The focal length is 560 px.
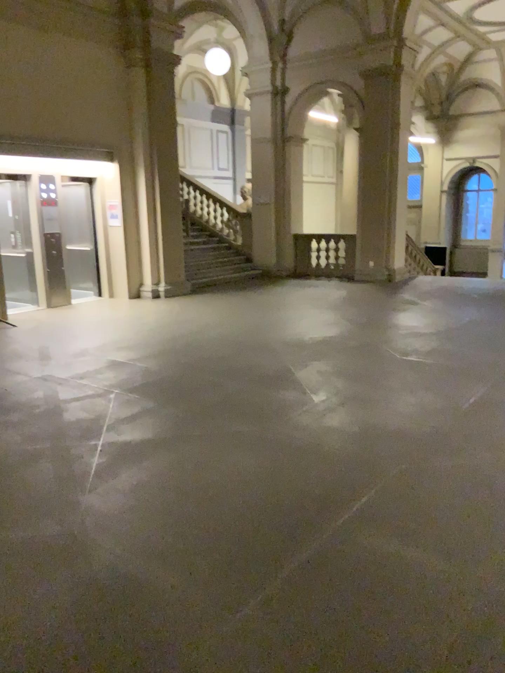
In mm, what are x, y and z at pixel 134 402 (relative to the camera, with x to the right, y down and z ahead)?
(-962, 600, 4605)

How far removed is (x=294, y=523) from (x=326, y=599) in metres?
0.58

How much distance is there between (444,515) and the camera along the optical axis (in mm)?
2846

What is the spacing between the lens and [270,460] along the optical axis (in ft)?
11.6

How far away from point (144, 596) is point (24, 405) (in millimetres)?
2727

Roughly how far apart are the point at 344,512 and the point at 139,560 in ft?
3.47

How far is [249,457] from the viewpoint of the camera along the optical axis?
358 centimetres

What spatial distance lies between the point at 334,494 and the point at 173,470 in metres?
0.98

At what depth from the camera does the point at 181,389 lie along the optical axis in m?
4.94

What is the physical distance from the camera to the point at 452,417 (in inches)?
164

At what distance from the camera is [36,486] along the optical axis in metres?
3.23

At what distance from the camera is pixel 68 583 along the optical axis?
93.8 inches

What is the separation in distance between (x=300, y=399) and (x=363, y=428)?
0.75 meters

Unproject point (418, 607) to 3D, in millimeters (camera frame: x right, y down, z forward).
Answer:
(651, 1087, 2193)

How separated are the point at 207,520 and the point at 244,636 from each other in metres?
0.84

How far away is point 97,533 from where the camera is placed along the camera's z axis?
2752mm

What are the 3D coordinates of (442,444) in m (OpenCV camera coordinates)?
(1.26, 0.76, 3.72)

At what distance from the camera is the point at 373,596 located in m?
2.26
